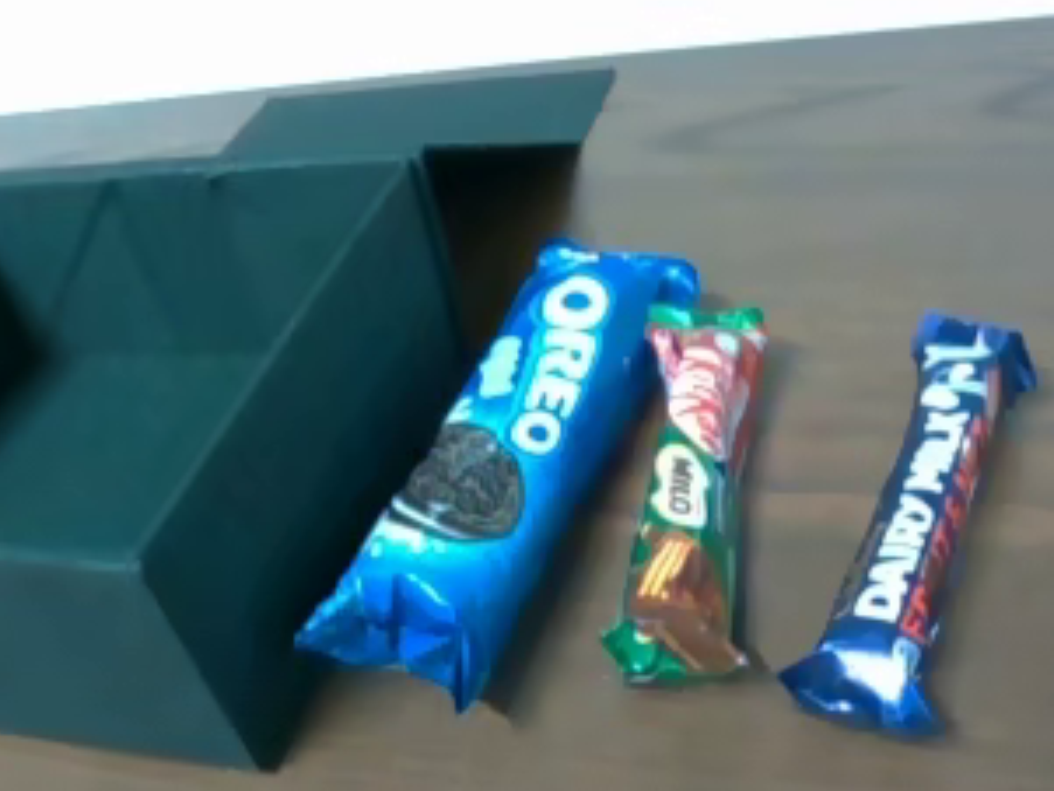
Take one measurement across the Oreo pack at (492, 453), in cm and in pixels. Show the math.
Actual size ≈ 4.3 cm
Edge pixels: (441, 424), (578, 501)
Apparent size = √((578 − 441)² + (501 − 424)²) = 157 px
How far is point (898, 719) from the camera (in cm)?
25.3
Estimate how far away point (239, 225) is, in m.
0.391
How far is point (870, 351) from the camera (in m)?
0.369
